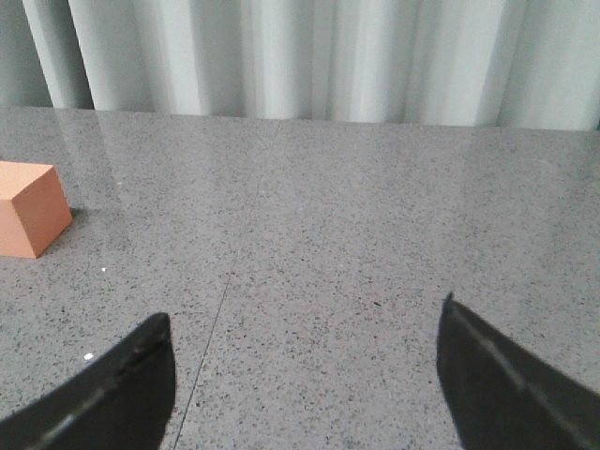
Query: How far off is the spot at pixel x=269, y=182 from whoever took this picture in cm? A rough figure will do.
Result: 52 cm.
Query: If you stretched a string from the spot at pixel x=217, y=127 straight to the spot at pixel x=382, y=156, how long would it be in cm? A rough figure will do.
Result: 23 cm.
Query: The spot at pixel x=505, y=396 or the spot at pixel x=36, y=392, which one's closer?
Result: The spot at pixel x=505, y=396.
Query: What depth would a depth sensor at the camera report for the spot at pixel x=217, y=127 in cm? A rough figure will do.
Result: 64 cm.
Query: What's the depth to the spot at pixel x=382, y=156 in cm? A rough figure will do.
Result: 57 cm.
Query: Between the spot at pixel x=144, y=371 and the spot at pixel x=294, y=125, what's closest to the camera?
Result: The spot at pixel x=144, y=371.
